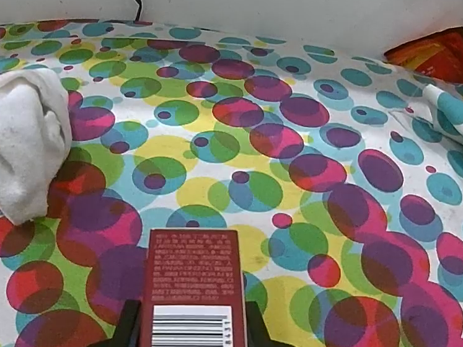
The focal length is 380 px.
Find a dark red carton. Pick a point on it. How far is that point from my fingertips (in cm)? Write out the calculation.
Where the fingertips would meet: pixel (191, 315), depth ≈ 12.9 cm
Dark red carton: pixel (192, 322), depth ≈ 9.8 cm
Forward = object depth - fingertip depth = 9.8 - 12.9 = -3.1 cm
Right of the fingertips ≈ 0.0 cm
Down from the fingertips ≈ -0.7 cm
Straight-line distance = √(forward² + right² + down²) = √((-3.1)² + 0.0² + (-0.7)²) = 3.2 cm
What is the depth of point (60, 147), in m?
0.156
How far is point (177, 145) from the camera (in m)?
0.188
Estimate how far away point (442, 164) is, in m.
0.186
